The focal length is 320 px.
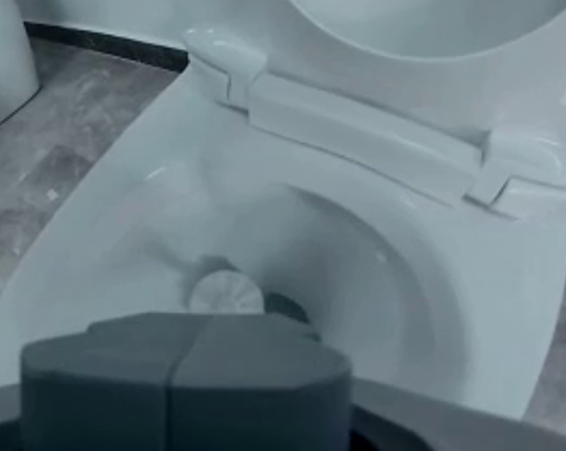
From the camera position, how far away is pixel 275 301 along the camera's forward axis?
17.72 inches

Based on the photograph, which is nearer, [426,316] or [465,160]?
[465,160]

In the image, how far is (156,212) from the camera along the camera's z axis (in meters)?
0.263

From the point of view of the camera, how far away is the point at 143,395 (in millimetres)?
44

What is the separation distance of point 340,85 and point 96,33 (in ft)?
3.733

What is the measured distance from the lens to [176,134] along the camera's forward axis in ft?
0.893

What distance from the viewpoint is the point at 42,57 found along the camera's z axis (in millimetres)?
1005

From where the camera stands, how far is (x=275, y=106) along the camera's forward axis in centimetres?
24.6

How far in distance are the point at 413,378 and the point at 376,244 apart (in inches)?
4.62

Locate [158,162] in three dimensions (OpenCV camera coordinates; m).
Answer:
(-0.104, -0.054, 0.259)

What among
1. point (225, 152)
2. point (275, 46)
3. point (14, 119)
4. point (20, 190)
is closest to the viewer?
point (275, 46)

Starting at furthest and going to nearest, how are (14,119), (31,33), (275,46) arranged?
(31,33) → (14,119) → (275,46)

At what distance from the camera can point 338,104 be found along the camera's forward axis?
0.773 feet

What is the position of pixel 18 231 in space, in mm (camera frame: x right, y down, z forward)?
(-659, 26, 645)

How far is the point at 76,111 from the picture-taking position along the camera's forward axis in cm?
85.1

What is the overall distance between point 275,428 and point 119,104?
40.60 inches

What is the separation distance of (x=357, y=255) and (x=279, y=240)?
0.092 metres

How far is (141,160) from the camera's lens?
25.9cm

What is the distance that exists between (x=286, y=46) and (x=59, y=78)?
1.149 m

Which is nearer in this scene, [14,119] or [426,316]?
[426,316]

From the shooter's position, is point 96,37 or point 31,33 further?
point 31,33

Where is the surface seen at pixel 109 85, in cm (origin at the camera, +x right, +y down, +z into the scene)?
(-55.8, -47.0, 90.9)

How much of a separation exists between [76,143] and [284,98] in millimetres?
814
